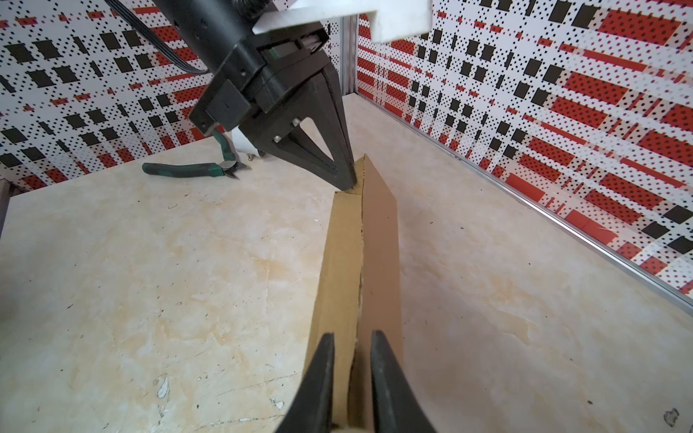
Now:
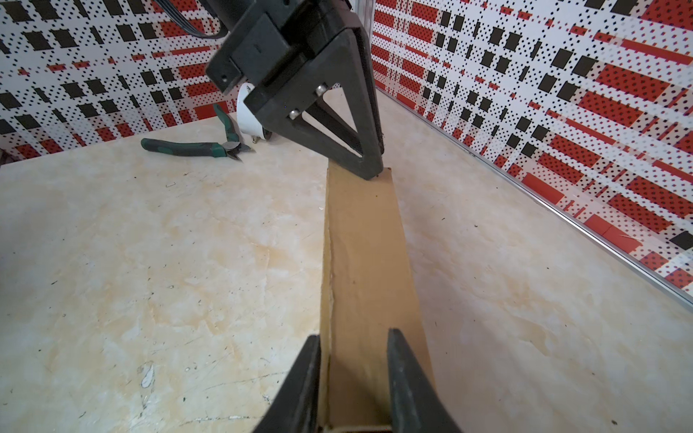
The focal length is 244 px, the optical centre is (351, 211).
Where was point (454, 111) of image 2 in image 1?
[439, 118]
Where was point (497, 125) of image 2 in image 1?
[479, 129]
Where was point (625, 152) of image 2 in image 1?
[596, 151]
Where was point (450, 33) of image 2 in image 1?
[430, 45]
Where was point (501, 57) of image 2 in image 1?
[479, 67]
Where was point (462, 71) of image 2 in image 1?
[444, 81]
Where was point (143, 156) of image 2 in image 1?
[145, 179]
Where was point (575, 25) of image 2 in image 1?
[542, 37]
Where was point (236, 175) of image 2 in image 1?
[235, 193]
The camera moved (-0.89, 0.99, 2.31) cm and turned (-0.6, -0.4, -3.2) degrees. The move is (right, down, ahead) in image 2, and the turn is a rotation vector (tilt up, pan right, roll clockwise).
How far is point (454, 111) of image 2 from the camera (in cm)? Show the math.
Match in image 1: (439, 118)
Lens distortion: small
Without the rotation = (439, 118) rotated by (0.6, 0.4, 3.2) degrees = (446, 120)
Parallax in y = 120 - 111 = 9 px, too small to triangulate
Estimated depth: about 53.7 cm
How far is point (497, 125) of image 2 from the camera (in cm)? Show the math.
Match in image 1: (479, 129)
Lens distortion: small
Without the rotation = (479, 129) rotated by (0.6, 0.4, 3.2) degrees = (486, 133)
Parallax in x = 486 - 497 = -11 px
Pixels from centre = 486 - 351 = 135 px
Depth = (focal length * move right - pixels from centre * move ahead) / parallax = (244 * (-0.89) - 135 * 2.31) / (-11) = (-217.16 - 311.85) / (-11) = -529.01 / (-11) = 48.1 cm
